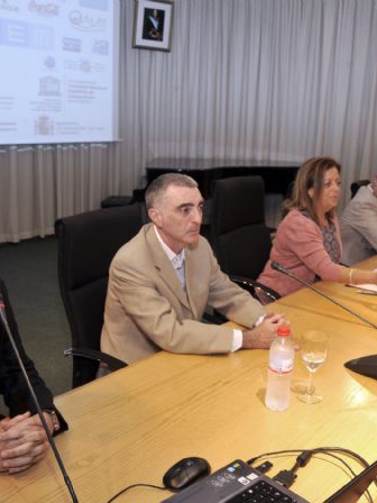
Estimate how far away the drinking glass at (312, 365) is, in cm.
143.2
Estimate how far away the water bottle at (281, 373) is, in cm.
131.8
